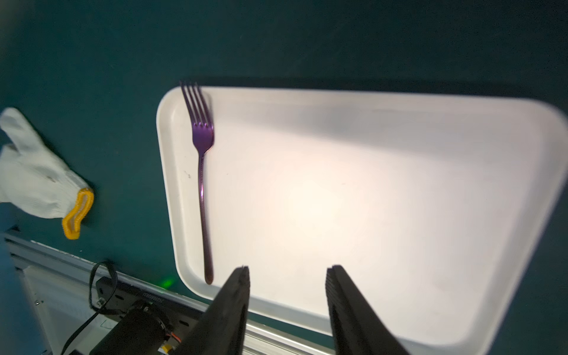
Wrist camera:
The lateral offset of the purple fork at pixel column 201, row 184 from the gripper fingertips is 8.8 cm to the left.
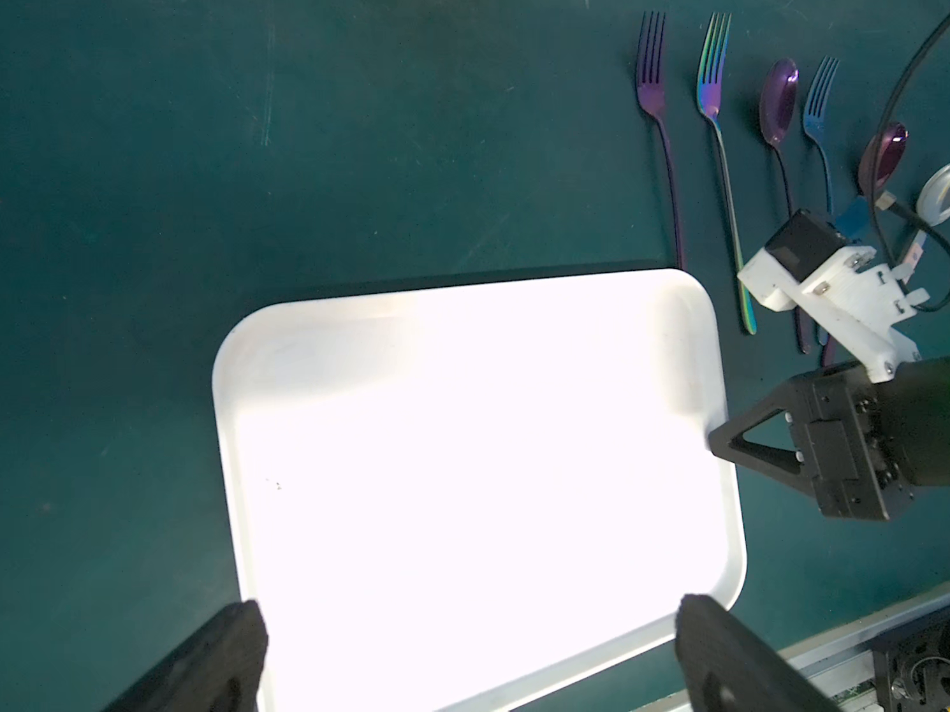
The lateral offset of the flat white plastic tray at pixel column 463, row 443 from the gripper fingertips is 0.4 cm to the left.
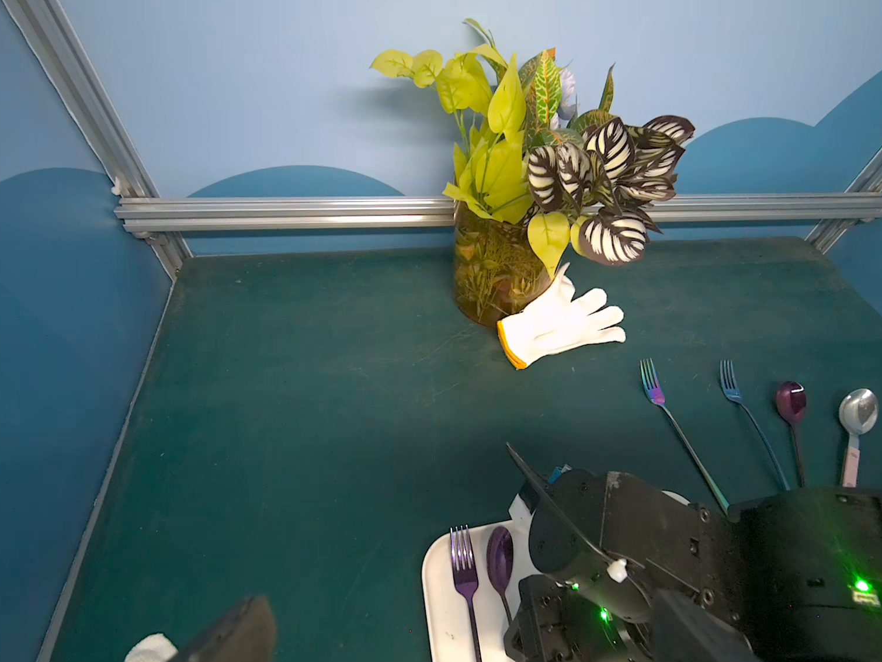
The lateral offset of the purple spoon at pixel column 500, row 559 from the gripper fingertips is 3.8 cm to the right.
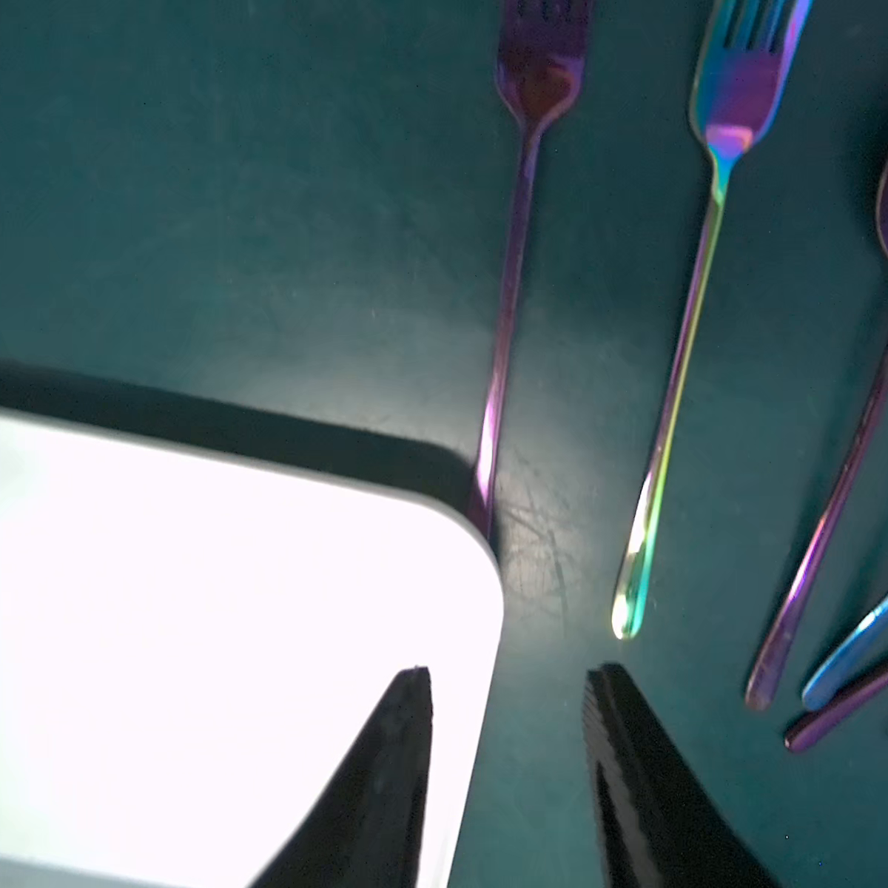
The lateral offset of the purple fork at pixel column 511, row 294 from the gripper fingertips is 0.1 cm to the left.
